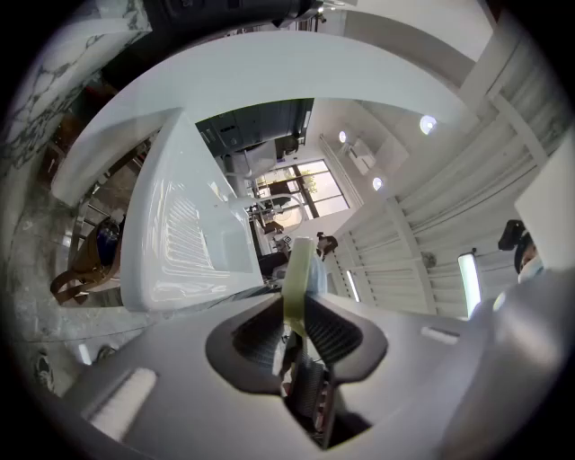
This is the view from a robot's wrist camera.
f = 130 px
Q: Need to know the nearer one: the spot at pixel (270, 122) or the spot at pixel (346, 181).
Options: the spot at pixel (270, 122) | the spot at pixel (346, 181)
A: the spot at pixel (270, 122)
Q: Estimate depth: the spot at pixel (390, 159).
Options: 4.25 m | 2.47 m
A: 4.25 m
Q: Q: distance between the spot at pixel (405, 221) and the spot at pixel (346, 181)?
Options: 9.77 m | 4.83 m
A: 4.83 m
